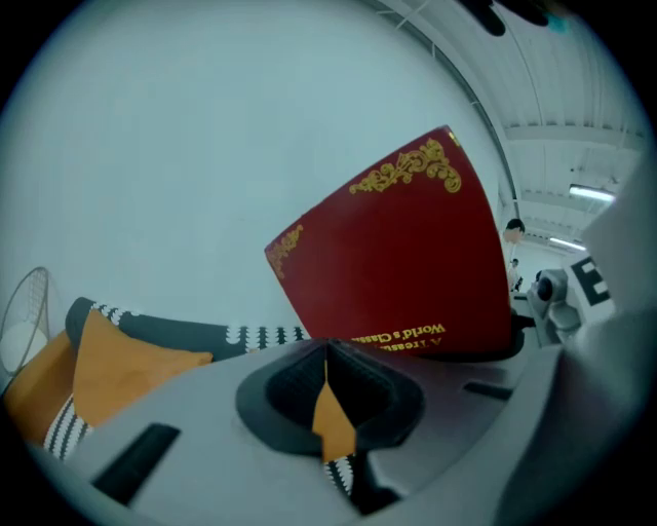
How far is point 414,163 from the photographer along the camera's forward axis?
0.078 meters

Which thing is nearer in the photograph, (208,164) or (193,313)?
(208,164)

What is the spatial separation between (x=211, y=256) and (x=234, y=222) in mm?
122

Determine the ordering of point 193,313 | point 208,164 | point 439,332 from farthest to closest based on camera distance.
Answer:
point 193,313 → point 208,164 → point 439,332

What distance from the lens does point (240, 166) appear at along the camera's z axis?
1.217 ft

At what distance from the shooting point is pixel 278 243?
137mm

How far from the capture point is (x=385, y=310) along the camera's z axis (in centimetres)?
11.5

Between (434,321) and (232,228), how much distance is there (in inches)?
19.41

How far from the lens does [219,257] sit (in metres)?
0.405

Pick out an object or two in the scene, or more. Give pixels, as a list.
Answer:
- red cover (411, 257)

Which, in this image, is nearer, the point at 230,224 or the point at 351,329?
the point at 351,329

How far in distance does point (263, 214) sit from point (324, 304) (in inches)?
15.56

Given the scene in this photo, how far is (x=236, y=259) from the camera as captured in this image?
1.402 ft

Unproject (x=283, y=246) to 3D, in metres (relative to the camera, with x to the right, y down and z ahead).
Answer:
(-0.040, -0.016, 0.135)

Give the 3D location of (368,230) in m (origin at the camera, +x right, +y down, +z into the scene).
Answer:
(0.028, -0.023, 0.104)

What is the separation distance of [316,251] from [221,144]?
497 mm

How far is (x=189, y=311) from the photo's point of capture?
0.394 meters

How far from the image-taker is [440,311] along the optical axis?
9.9cm
